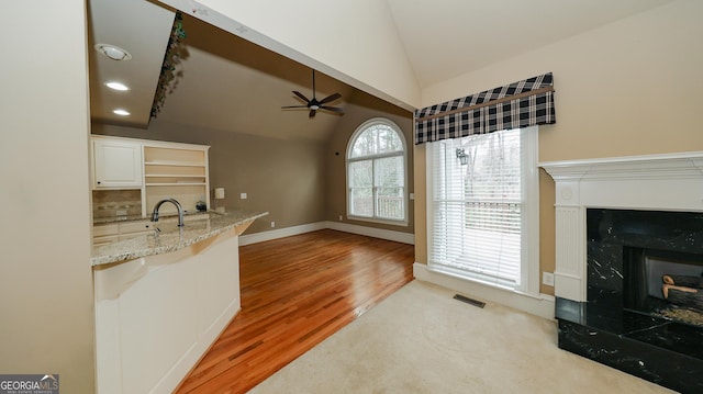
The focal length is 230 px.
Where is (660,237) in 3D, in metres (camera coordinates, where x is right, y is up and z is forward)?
(2.34, -0.31, 1.77)

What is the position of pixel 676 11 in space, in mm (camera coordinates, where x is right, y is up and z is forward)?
(2361, 1351, 1700)

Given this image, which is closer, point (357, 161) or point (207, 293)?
point (207, 293)

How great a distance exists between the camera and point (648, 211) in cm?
180

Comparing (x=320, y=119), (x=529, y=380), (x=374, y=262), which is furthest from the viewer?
(x=320, y=119)

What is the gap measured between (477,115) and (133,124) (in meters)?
5.23

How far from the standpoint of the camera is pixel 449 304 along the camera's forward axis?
2.54 meters

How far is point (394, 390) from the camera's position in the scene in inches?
59.3

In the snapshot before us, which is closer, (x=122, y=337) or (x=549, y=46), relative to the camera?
(x=122, y=337)

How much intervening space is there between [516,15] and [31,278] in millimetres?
3527

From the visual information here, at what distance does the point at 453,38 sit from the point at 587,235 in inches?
88.4

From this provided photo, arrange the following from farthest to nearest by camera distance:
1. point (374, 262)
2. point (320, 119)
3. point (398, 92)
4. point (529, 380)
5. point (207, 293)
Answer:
point (320, 119) > point (374, 262) > point (398, 92) > point (207, 293) > point (529, 380)

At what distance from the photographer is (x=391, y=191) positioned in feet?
18.4

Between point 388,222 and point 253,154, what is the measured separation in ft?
11.8

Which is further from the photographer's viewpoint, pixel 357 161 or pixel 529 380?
pixel 357 161

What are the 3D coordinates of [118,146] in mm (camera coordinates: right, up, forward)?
(-3595, 778, 3600)

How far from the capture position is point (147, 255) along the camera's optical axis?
1.12 metres

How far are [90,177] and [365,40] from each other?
88.1 inches

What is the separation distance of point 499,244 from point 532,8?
2.21 metres

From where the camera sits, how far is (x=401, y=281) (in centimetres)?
318

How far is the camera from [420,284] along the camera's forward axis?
3.02 metres

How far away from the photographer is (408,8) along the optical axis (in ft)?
7.77

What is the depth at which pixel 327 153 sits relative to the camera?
697cm
